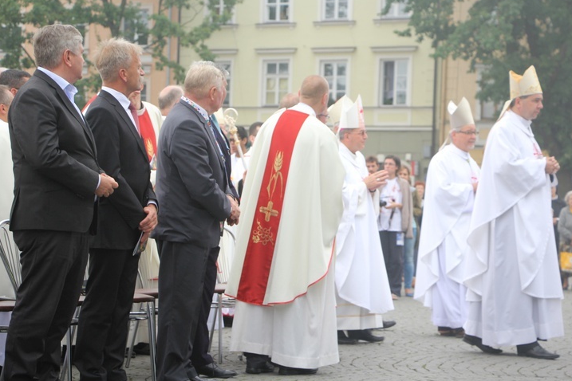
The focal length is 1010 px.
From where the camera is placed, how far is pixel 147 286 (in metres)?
8.00

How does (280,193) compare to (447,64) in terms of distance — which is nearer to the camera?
(280,193)

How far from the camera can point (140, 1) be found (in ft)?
138

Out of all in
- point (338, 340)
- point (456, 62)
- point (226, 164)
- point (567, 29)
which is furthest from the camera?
point (456, 62)

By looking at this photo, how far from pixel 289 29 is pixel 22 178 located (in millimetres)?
35353

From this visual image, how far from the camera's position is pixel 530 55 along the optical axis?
32.0m

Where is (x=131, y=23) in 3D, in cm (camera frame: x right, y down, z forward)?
(-533, -576, 3487)

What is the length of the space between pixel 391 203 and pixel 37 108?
10403mm

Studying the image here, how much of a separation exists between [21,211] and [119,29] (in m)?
31.5

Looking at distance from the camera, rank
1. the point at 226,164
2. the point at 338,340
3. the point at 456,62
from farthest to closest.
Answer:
the point at 456,62 > the point at 338,340 > the point at 226,164

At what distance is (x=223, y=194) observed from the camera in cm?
632

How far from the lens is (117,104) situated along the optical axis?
20.0ft

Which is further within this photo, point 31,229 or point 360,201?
point 360,201

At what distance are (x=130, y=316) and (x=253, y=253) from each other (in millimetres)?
1087

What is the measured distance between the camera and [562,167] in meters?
31.7

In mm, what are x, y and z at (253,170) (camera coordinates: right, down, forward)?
(-244, -146, 7561)

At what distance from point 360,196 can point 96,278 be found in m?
3.92

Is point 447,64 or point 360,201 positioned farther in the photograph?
point 447,64

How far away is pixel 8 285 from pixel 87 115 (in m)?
1.57

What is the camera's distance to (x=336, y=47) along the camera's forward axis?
39.5 meters

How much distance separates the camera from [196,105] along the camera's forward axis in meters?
6.56

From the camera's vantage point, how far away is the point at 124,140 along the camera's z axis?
6.06 m

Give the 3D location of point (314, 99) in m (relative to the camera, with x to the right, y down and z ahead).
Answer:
(0.22, -0.70, 7.73)
